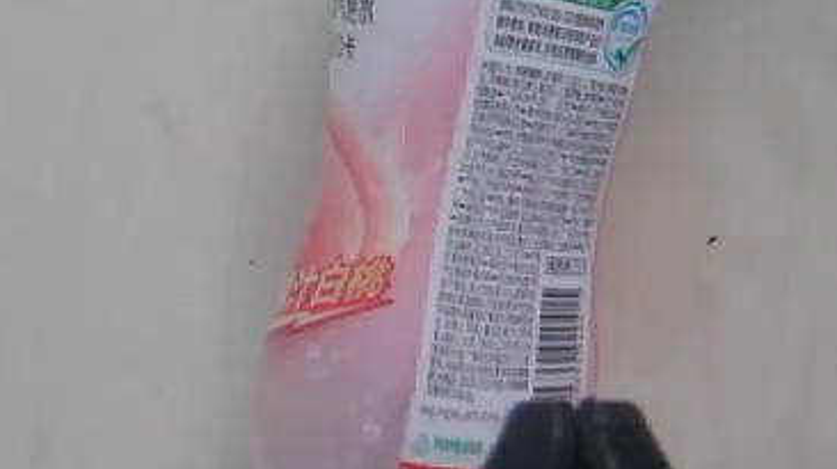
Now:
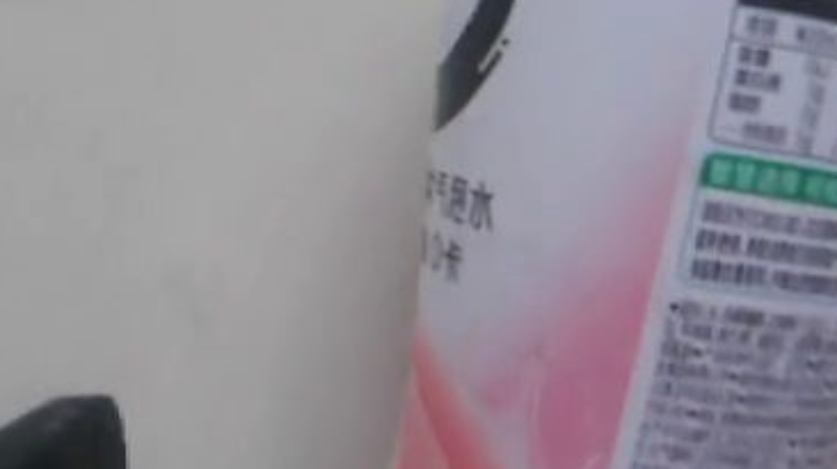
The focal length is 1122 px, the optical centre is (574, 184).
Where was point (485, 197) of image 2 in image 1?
[369, 3]
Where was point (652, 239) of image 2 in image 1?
[471, 22]
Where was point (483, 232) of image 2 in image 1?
[368, 26]
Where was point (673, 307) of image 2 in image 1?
[484, 65]
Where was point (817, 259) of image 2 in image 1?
[574, 38]
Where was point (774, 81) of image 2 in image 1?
out of view
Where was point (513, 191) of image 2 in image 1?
out of view
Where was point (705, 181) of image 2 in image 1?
out of view
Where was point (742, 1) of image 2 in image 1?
out of view
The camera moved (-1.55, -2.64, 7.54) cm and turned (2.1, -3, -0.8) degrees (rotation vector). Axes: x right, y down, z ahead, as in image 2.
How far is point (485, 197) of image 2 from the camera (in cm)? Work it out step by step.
In image 1: (369, 3)
Lens distortion: small
Without the rotation = (369, 3) rotated by (-2.1, 3, 0.8) degrees = (432, 44)
Parallax in y = 44 - 197 = -153 px
Pixels from centre = 44 - 184 = -140 px
Depth = (focal length × move down - pixels from centre × move ahead) / parallax = (1122 × (-2.64) - (-140) × 7.54) / (-153) = (-2962.08 - (-1055.6)) / (-153) = -1906.48 / (-153) = 12.5 cm
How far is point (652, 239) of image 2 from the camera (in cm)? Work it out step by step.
In image 1: (471, 22)
Lens distortion: small
Without the rotation = (471, 22) rotated by (-2.1, 3, 0.8) degrees = (532, 63)
Parallax in y = 63 - 239 = -176 px
Pixels from centre = 63 - 184 = -121 px
Depth = (focal length × move down - pixels from centre × move ahead) / parallax = (1122 × (-2.64) - (-121) × 7.54) / (-176) = (-2962.08 - (-912.34)) / (-176) = -2049.74 / (-176) = 11.6 cm
